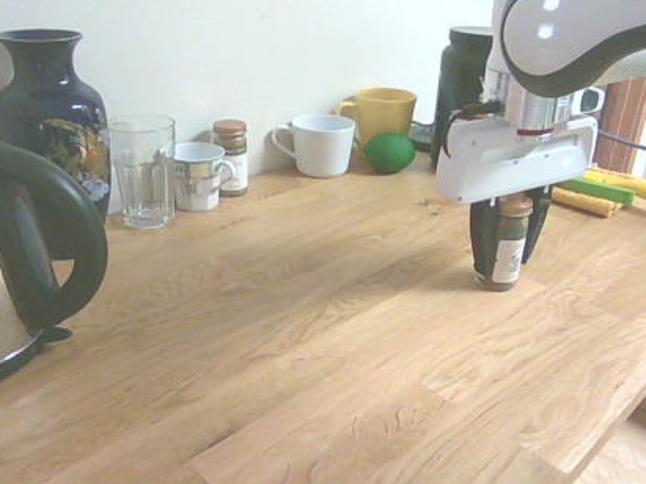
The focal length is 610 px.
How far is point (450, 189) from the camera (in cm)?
60.7
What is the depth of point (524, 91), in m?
0.586
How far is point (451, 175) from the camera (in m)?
0.603
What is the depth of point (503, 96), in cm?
59.9
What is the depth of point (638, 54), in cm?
47.9
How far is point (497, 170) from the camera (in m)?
0.621
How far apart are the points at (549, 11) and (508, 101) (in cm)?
15.3
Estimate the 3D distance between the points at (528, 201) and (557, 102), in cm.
14.0
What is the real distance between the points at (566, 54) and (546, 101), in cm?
14.1
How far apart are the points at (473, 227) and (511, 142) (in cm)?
10.3
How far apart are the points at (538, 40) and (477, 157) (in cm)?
16.1
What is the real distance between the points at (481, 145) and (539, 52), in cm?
14.7
